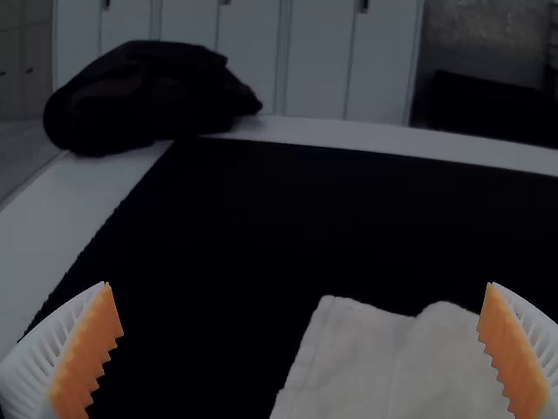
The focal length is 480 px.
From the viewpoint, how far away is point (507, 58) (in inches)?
144.14

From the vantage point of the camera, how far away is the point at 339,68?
3333 millimetres

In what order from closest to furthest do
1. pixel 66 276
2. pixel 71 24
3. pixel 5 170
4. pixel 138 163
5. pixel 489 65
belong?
pixel 66 276 < pixel 138 163 < pixel 5 170 < pixel 71 24 < pixel 489 65

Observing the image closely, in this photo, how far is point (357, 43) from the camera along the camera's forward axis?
3228 millimetres

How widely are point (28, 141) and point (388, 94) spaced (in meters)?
2.72

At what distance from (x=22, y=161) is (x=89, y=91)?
2362mm

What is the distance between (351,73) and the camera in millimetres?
3346

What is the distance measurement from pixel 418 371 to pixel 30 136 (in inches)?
139.13

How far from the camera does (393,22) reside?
3.13m

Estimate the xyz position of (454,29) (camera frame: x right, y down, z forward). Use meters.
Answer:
(1.268, -1.590, 3.584)

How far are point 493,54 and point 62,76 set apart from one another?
3693mm

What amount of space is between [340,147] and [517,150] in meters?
0.47

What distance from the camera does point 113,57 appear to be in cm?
89.5

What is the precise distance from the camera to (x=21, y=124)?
3.36 m

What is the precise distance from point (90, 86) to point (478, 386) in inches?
29.92

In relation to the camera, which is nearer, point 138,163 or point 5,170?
point 138,163

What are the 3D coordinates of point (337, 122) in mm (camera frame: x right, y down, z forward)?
(77, -218, 1081)

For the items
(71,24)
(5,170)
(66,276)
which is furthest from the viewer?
(71,24)

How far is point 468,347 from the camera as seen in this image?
38.6cm

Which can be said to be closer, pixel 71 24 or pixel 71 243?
pixel 71 243

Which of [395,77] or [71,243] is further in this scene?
[395,77]

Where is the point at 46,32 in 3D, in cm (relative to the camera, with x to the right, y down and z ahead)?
(-218.8, -157.3, 320.8)

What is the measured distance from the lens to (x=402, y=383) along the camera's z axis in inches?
13.84
